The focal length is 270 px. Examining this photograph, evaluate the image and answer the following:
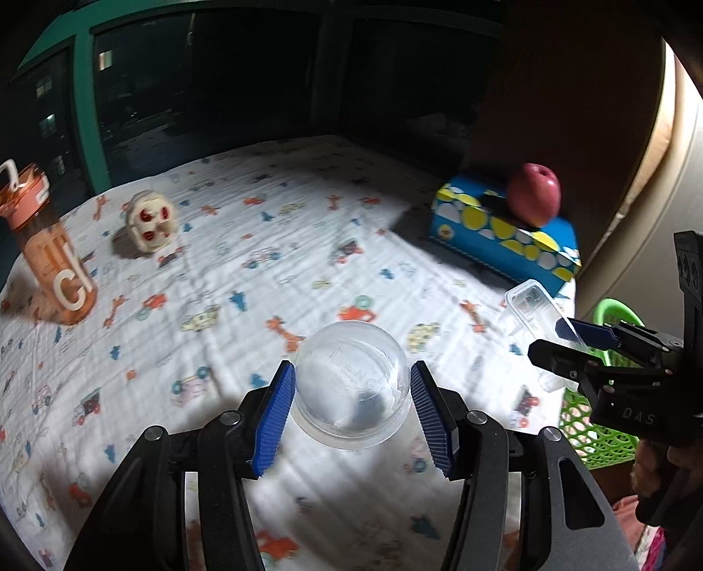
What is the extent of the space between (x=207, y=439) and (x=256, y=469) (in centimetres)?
1.7

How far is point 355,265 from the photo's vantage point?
336mm

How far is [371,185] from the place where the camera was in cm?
49.6

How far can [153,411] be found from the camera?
183 mm

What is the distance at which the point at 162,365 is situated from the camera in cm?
21.4

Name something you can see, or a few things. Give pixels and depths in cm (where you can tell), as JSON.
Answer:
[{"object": "patterned tablecloth", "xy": [246, 281], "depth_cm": 29.9}, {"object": "clear round plastic cup", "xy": [350, 387]}, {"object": "cream skull-like toy", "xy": [152, 220], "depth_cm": 27.5}, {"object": "orange water bottle", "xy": [48, 251]}]

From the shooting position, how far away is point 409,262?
35.1 centimetres

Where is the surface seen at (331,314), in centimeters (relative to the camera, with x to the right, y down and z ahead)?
(-2.0, 1.7, 28.2)

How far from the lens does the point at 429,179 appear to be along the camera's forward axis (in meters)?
0.555

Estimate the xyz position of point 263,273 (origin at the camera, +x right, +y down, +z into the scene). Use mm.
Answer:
(-104, -30, 310)

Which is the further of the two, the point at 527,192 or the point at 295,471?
the point at 527,192

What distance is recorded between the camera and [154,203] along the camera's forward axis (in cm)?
27.5

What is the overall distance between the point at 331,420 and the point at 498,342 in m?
0.235

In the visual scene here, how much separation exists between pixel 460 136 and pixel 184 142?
61.7 centimetres

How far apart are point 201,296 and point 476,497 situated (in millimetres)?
309

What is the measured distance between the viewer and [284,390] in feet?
0.334

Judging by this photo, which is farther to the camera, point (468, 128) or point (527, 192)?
point (468, 128)

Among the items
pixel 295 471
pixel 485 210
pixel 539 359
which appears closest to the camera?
pixel 539 359
